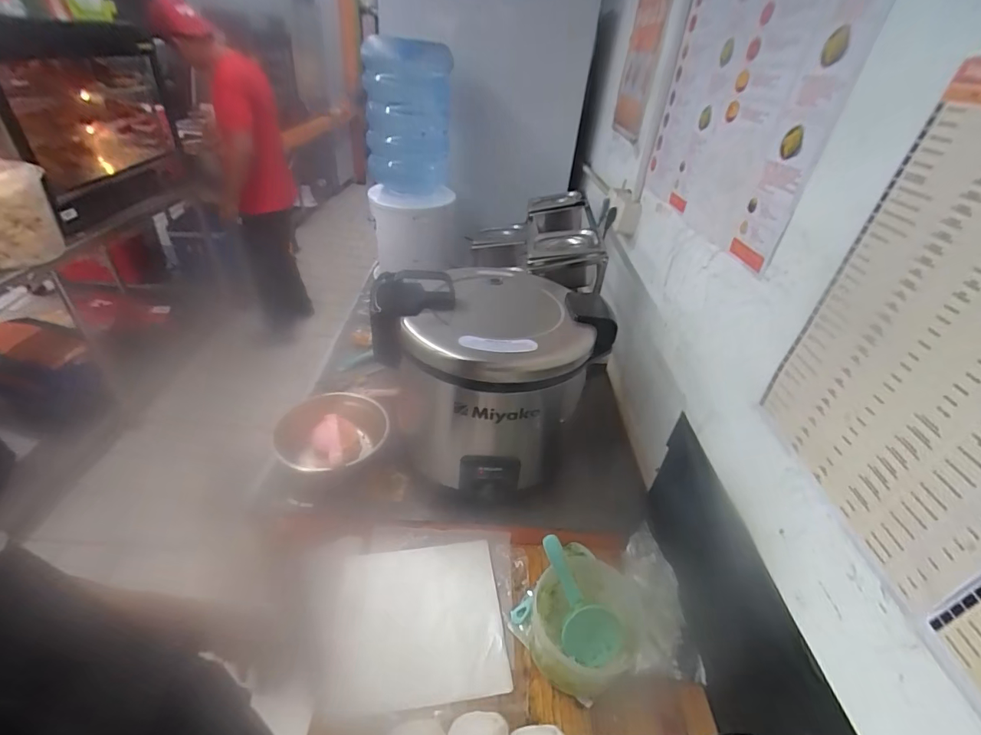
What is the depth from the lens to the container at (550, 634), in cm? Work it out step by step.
Edge pixels: (624, 575), (547, 681)
Actual size across the view: about 20.6 cm
Size in pixels = sqrt((624 - 547)^2 + (681 - 575)^2) = 131 px
Focal length: about 440 px
Distance from the camera = focal length * actual size / size in pixels = 440 * 20.6 / 131 = 69.2 cm
